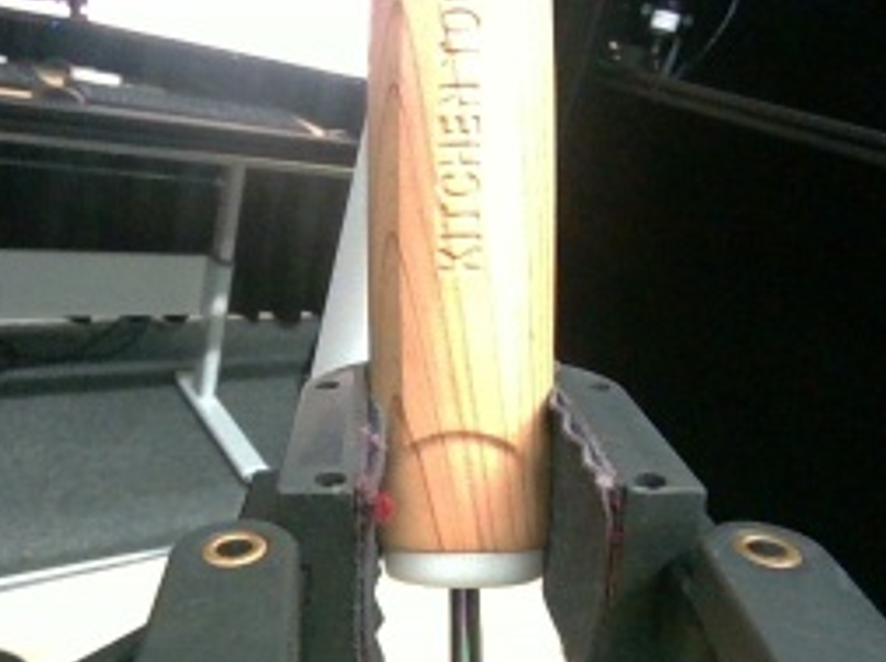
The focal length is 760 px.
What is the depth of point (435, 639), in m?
0.54
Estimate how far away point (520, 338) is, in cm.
9.7
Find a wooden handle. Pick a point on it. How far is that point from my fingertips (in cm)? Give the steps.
Where the fingertips would meet: at (453, 420), depth ≈ 11.2 cm
Wooden handle: at (460, 36), depth ≈ 9.6 cm
Forward = object depth - fingertip depth = 9.6 - 11.2 = -1.6 cm
Right of the fingertips ≈ 0.0 cm
Down from the fingertips ≈ -4.9 cm
Straight-line distance = √(forward² + right² + down²) = √((-1.6)² + 0.0² + (-4.9)²) = 5.2 cm
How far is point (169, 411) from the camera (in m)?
1.88
